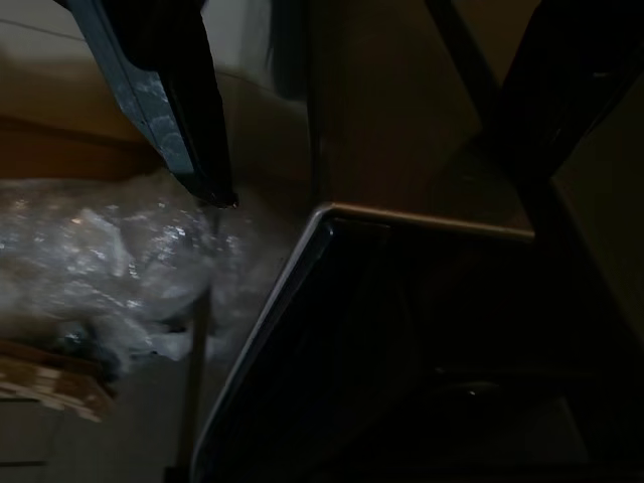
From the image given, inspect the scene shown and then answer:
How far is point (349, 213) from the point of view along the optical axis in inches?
3.01

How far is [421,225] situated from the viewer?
3.08 inches

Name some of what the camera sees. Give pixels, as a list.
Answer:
- door [332, 216]

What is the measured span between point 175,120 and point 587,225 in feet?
0.262

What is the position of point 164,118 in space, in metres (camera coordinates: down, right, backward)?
(-0.020, -0.027, -0.069)

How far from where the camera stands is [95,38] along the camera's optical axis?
0.213 ft

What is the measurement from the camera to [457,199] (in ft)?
0.272

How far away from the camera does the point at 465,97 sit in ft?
0.350

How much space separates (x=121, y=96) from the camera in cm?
6.7

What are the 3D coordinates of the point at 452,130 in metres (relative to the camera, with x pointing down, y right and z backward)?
(-0.025, 0.031, -0.096)

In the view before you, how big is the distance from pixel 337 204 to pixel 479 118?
0.050m

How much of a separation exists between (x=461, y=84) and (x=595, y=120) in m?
0.044

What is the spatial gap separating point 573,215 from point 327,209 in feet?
0.167

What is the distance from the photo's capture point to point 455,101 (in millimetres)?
105

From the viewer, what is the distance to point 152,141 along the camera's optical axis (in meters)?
0.072
